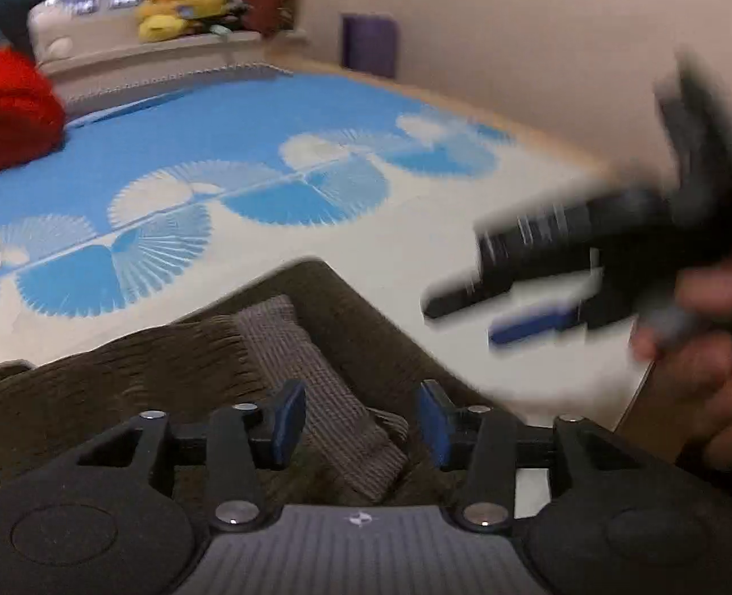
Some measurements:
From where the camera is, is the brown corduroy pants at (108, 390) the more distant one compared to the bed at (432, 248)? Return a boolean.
False
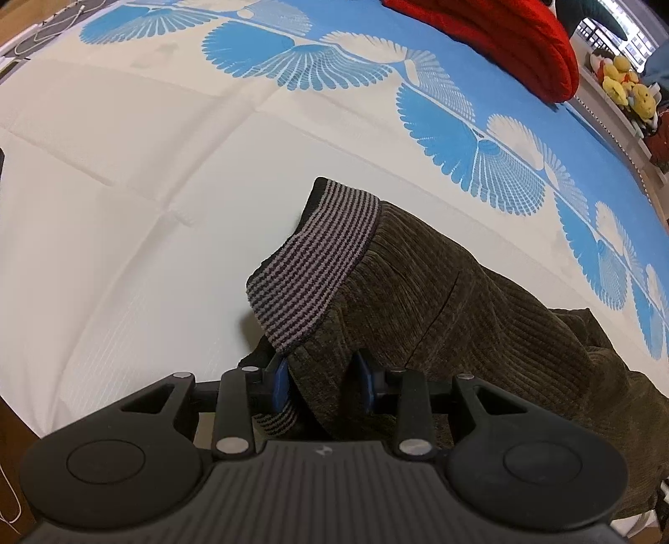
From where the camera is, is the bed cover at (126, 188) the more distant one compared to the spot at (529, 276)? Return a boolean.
False
